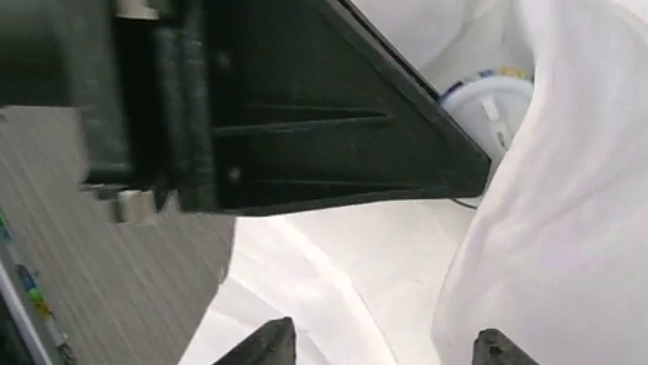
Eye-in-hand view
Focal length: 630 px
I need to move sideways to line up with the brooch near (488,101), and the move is 3.1cm right.
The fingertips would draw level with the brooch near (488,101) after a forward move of 7.3cm.
